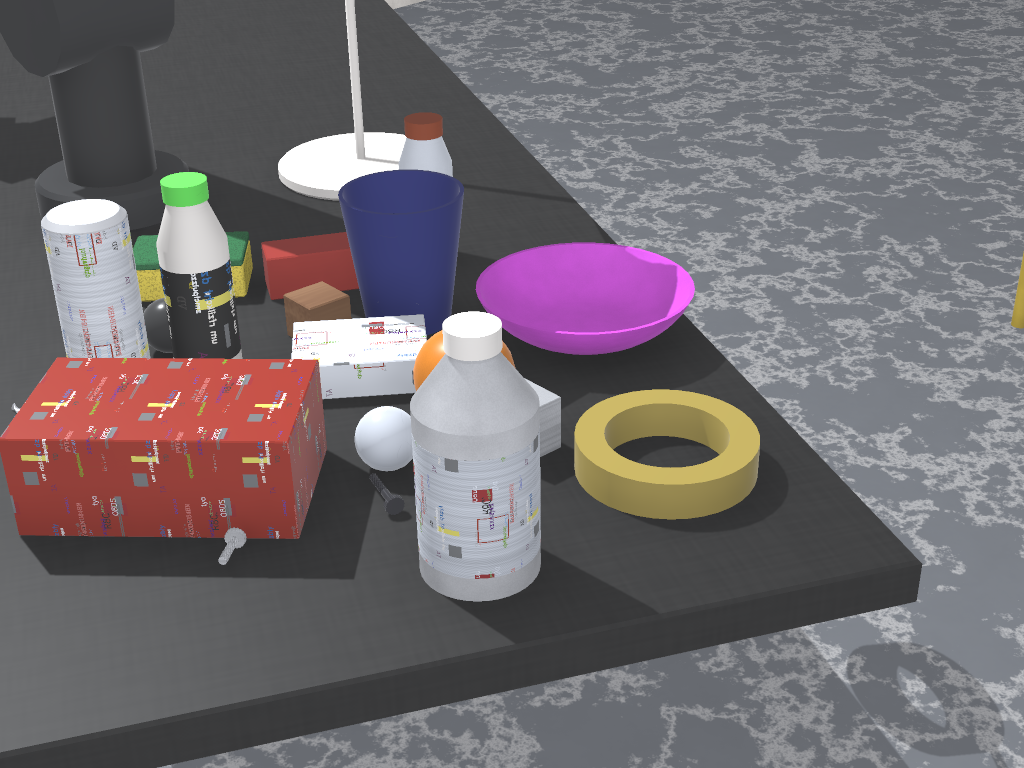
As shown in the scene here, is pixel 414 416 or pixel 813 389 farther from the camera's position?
pixel 813 389

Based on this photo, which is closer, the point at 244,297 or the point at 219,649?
the point at 219,649

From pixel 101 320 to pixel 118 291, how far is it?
0.02 m

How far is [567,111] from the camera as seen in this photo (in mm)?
3695

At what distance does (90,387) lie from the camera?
81.5 cm

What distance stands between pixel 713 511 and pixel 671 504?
0.03 m

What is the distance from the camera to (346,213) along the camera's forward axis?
971 mm

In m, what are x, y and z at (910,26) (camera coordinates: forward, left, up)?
(4.405, -1.275, 1.143)

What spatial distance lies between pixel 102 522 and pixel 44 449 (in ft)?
0.18

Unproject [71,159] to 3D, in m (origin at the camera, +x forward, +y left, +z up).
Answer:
(1.191, 0.381, 0.194)

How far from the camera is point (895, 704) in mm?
1657

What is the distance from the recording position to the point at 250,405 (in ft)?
2.60

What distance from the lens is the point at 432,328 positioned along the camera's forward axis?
3.319 feet

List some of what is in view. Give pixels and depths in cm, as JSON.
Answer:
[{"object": "bolt", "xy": [232, 542], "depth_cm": 77.3}, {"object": "box", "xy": [167, 448], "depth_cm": 76.2}]

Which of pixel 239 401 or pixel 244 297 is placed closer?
pixel 239 401

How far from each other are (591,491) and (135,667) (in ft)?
0.92

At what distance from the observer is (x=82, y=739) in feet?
2.13

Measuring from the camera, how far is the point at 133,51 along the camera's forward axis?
3.828ft
